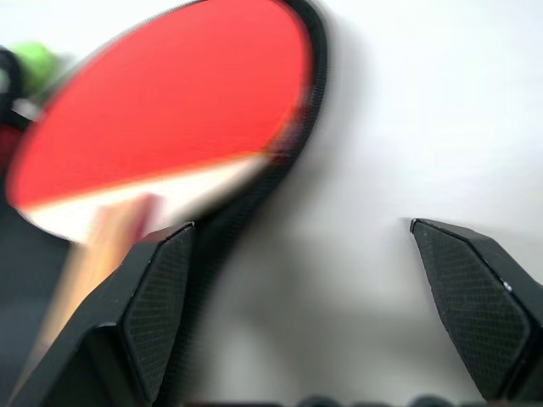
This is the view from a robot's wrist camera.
Prompt: Please compute the straight-line distance between the surface at 359,131 and the surface at 382,205. (Unit: inches)
Response: They're about 1.2 in apart.

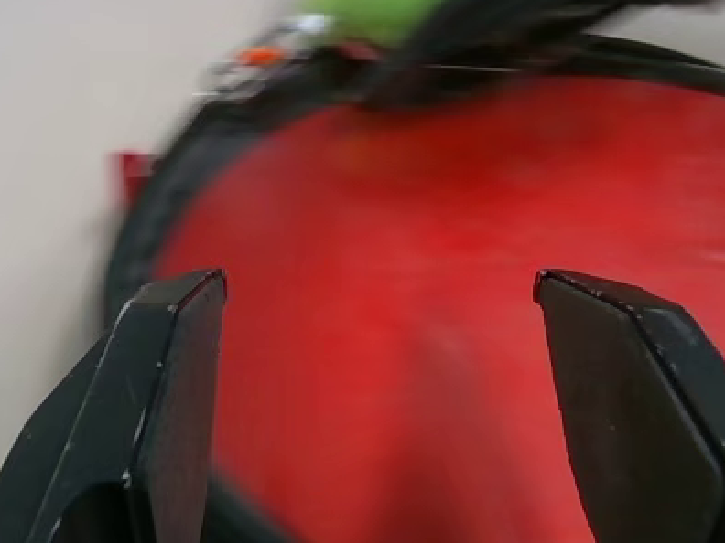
Prompt: Please compute the straight-line distance between the surface at 125,158 and the surface at 575,13. (Unit: inches)
Response: They're about 5.1 in apart.

